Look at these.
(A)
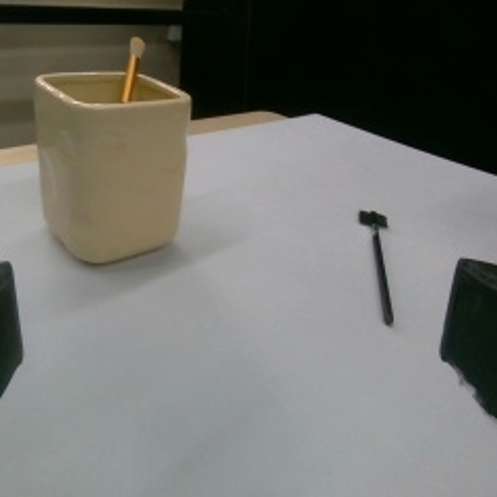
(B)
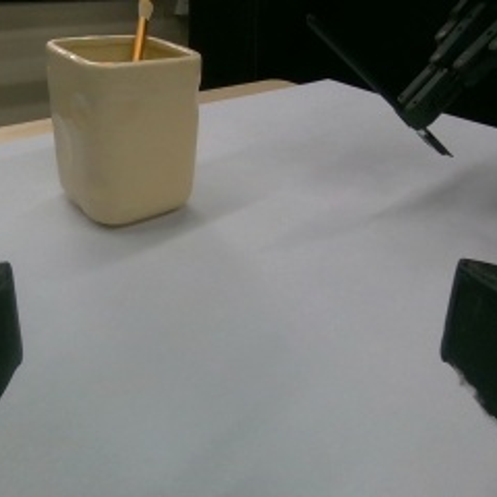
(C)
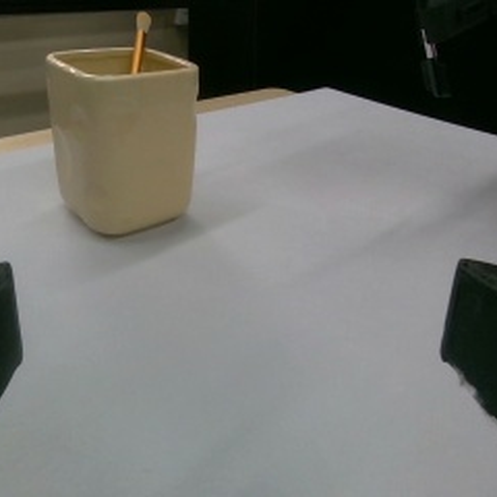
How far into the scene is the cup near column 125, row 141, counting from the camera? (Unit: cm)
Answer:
27 cm.
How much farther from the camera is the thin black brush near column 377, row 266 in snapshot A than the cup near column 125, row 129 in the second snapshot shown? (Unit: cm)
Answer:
7 cm.
